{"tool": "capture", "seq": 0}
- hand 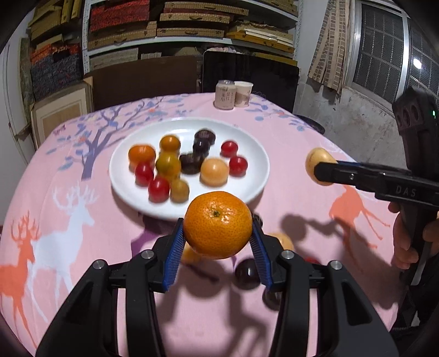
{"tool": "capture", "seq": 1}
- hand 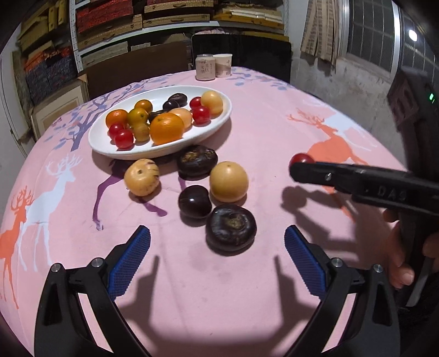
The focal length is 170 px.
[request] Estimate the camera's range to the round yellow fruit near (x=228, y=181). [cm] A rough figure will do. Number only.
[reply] 15
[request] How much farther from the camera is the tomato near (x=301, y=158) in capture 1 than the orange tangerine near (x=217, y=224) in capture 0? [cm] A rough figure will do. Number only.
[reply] 5
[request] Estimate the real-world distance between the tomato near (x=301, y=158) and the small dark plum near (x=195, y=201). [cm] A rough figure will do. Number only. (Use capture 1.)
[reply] 11
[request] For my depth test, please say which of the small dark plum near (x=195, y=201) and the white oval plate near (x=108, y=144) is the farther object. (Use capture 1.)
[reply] white oval plate
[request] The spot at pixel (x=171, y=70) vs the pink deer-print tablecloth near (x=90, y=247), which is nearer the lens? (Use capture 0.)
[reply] pink deer-print tablecloth near (x=90, y=247)
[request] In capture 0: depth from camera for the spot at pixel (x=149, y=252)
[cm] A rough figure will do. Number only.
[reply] 8
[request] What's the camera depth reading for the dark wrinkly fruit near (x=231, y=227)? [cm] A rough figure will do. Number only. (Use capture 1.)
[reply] 13
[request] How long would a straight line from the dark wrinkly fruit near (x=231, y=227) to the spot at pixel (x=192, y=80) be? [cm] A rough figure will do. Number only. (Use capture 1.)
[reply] 52
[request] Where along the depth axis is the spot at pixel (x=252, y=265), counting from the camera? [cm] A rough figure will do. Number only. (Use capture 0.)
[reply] 15
